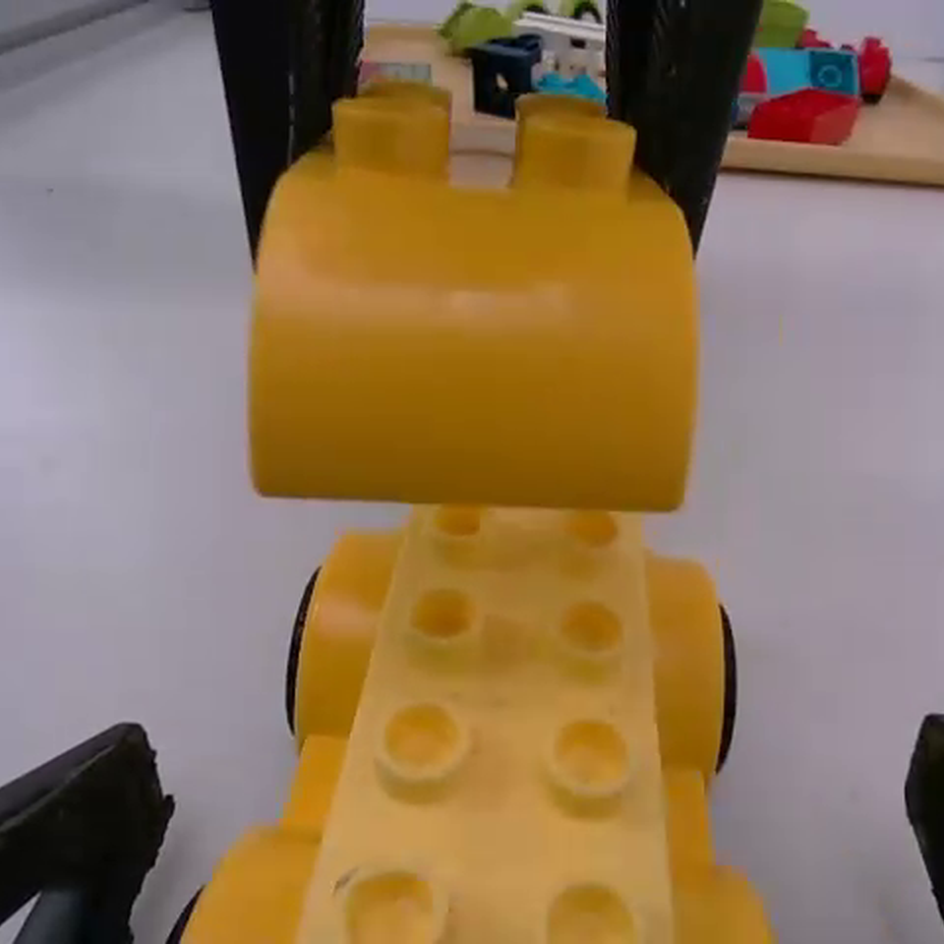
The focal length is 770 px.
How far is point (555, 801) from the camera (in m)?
0.07
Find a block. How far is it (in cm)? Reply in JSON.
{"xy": [498, 811], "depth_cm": 6.4}
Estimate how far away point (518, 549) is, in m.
0.09
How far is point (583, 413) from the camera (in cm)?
6.0
